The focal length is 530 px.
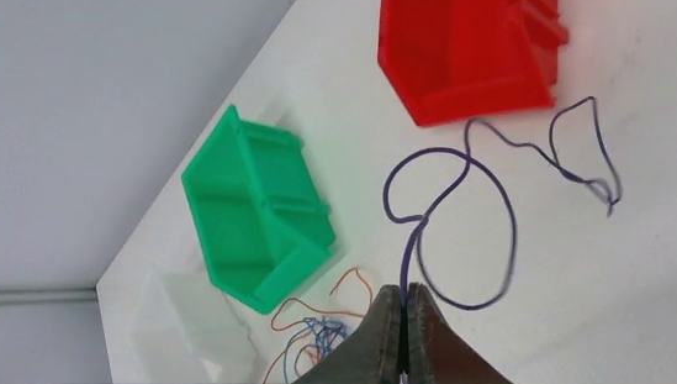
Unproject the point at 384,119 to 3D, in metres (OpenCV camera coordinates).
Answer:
(0.044, -0.070, 0.514)

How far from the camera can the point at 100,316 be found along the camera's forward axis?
1007mm

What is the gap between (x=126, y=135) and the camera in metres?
0.76

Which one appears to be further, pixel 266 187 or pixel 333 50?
pixel 333 50

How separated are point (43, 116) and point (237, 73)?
9.27 inches

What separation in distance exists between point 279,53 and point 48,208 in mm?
432

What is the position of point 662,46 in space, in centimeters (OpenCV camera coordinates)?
(21.2, -9.6, 33.0)

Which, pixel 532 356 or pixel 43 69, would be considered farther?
pixel 43 69

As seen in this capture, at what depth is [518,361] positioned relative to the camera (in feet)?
1.24

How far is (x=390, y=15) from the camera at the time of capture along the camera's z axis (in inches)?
16.32

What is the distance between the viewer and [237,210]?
636 millimetres

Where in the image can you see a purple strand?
[513,238]

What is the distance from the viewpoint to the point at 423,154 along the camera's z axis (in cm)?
47.2

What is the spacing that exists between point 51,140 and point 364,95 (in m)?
0.44

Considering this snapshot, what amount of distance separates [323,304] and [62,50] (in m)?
0.40

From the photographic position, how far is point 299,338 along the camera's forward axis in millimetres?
569

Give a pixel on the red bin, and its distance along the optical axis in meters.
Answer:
(466,29), 0.443 meters

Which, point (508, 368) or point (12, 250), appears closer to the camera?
point (508, 368)

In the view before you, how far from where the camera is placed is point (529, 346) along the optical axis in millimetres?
374
